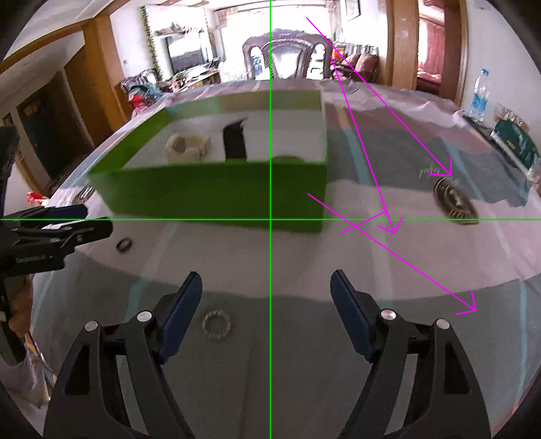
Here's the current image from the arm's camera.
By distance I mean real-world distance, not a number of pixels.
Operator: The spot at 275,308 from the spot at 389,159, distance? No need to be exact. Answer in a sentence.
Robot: A string stretched from the spot at 275,308 to the spot at 389,159 would measure 0.24 metres.
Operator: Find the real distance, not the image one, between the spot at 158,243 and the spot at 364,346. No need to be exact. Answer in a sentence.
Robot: From the spot at 158,243 to the spot at 364,346 it is 0.20 metres.
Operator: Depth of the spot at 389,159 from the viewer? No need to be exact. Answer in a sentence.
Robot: The camera sees the spot at 389,159 at a depth of 0.25 metres.
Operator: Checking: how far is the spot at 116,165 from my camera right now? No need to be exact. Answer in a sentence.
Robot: The distance between the lens and the spot at 116,165 is 0.23 metres.
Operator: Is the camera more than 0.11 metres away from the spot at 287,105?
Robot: Yes
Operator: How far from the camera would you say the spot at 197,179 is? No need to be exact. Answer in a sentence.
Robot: In this image, the depth of the spot at 197,179 is roughly 0.15 metres.
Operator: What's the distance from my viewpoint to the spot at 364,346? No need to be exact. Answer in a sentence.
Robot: The camera is separated from the spot at 364,346 by 0.06 metres.
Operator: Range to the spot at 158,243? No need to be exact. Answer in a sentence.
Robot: From the viewpoint of this photo, the spot at 158,243 is 0.19 metres away.
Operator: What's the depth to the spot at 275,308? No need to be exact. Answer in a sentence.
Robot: The distance between the lens and the spot at 275,308 is 0.14 metres.
